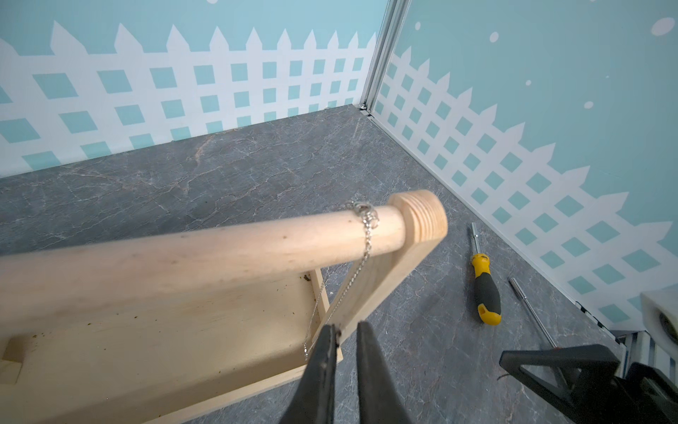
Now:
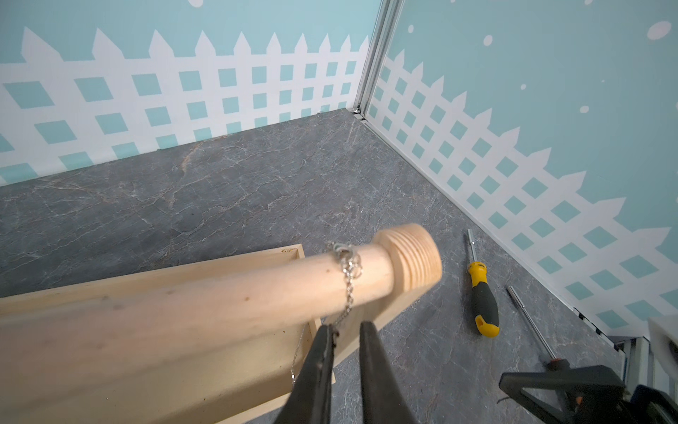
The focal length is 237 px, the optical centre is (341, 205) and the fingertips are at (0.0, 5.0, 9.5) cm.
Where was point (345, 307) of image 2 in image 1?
[364, 254]
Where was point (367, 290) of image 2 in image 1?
[382, 240]
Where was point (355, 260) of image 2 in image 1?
[372, 214]
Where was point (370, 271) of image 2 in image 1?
[386, 224]
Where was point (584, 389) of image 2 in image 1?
[580, 365]
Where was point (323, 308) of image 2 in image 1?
[345, 252]
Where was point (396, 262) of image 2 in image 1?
[408, 218]
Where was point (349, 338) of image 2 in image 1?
[363, 299]
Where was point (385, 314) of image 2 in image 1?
[396, 271]
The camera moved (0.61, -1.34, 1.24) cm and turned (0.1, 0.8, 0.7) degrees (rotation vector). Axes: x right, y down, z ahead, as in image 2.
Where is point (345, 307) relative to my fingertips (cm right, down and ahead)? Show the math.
Match in image 1: (364, 254)
Lens distortion: small
With the camera's turn undone = (364, 254) rotated by (-0.1, -0.8, -0.7) degrees = (361, 254)
Parallax in y = 254 - 307 = -53 px
Pixels from centre = 254 - 205 = 49 px
Depth = (focal length * move down - pixels from centre * move ahead) / parallax = (237 * (-1.34) - 49 * 1.24) / (-53) = (-317.58 - 60.76) / (-53) = -378.34 / (-53) = 7.1 cm
Right of the camera ~ 0.1 cm
Down from the camera ~ 2.9 cm
From the fingertips = (right, down, depth) - fingertips = (0.1, 2.9, 7.1) - (0.0, 5.0, 9.5) = (0.1, -2.1, -2.4) cm
Is that point where the fingertips would close? no
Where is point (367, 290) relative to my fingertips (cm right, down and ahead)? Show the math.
Match in image 1: (382, 240)
Lens distortion: small
With the camera's turn undone = (382, 240) rotated by (-0.1, -0.8, -0.7) degrees = (379, 240)
Parallax in y = 240 - 290 = -50 px
Pixels from centre = 240 - 205 = 35 px
Depth = (focal length * move down - pixels from centre * move ahead) / parallax = (237 * (-1.34) - 35 * 1.24) / (-50) = (-317.58 - 43.4) / (-50) = -360.98 / (-50) = 7.2 cm
Right of the camera ~ 0.8 cm
Down from the camera ~ 2.4 cm
From the fingertips = (right, down, depth) - fingertips = (0.8, 2.4, 7.2) - (0.0, 5.0, 9.5) = (0.8, -2.6, -2.3) cm
Is that point where the fingertips would close? no
